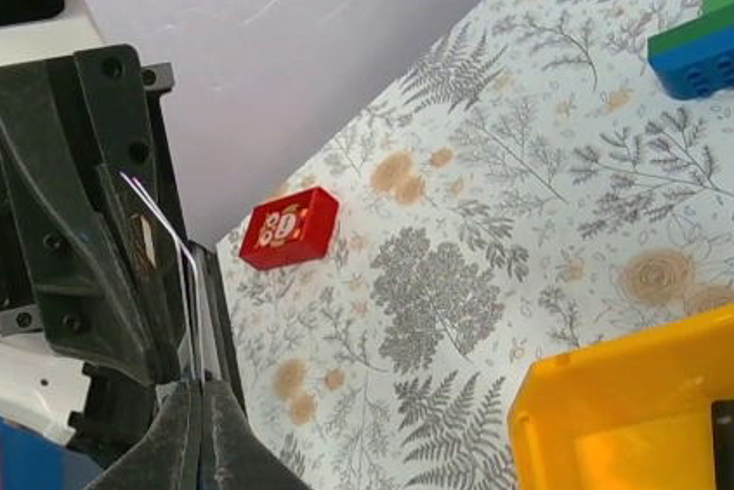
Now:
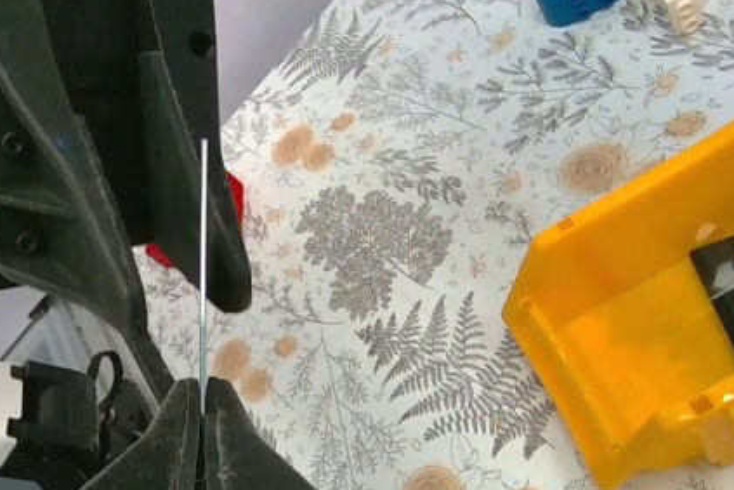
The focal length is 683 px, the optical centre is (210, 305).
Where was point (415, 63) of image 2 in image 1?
[524, 108]
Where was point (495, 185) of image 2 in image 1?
[558, 268]
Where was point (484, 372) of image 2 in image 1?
[490, 462]
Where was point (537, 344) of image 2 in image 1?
[524, 461]
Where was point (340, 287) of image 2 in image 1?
[393, 335]
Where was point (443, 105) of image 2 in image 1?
[536, 163]
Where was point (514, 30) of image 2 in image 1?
[630, 92]
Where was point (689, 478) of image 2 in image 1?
out of view
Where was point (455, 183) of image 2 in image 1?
[522, 255]
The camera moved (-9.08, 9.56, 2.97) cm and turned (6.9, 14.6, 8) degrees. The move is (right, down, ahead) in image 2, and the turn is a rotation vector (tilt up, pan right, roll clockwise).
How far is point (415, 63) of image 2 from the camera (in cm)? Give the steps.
Match in image 1: (524, 108)
Lens distortion: small
With the camera's turn undone = (524, 108) rotated by (-6.9, -14.6, -8) degrees = (305, 180)
Disparity in y = 180 − 63 = 117 px
Pixels from centre = 180 − 305 = -125 px
Depth = (focal length × move down − pixels from centre × move ahead) / disparity = (683 × 9.56 − (-125) × 2.97) / 117 = (6529.48 − (-371.25)) / 117 = 6900.73 / 117 = 59.0 cm
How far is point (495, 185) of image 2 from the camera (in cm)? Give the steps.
Match in image 1: (558, 268)
Lens distortion: small
With the camera's turn undone = (558, 268) rotated by (-6.9, -14.6, -8) degrees = (358, 318)
Disparity in x = 358 − 495 = -137 px
Pixels from centre = 358 − 210 = 148 px
Depth = (focal length × move right − pixels from centre × move ahead) / disparity = (683 × (-9.08) − 148 × 2.97) / (-137) = (-6201.64 − 439.56) / (-137) = -6641.2 / (-137) = 48.5 cm
